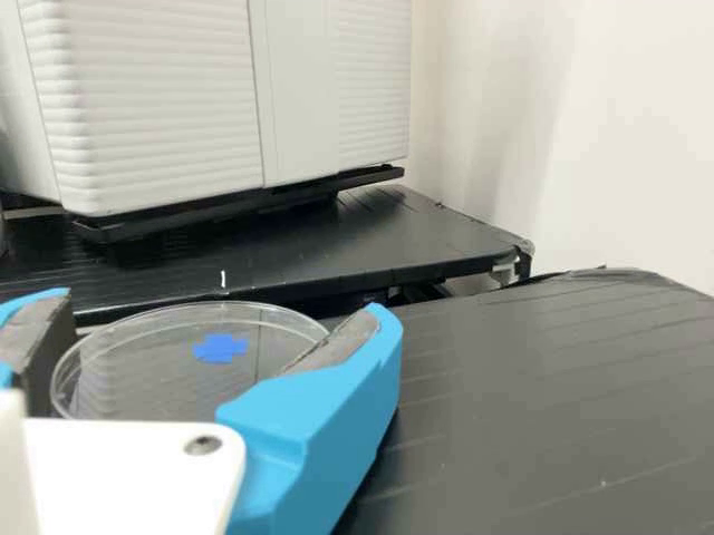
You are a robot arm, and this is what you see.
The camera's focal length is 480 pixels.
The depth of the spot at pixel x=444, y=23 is 49.8 centimetres.
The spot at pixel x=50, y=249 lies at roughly 36.5 centimetres from the camera.
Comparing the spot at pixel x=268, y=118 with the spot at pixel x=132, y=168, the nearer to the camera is the spot at pixel x=132, y=168.
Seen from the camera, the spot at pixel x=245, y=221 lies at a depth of 41.5 centimetres.
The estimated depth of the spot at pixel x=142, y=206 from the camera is 31.1 centimetres.
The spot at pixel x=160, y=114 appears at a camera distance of 30.6 centimetres.
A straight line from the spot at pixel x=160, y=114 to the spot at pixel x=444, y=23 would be 32.3 centimetres long.
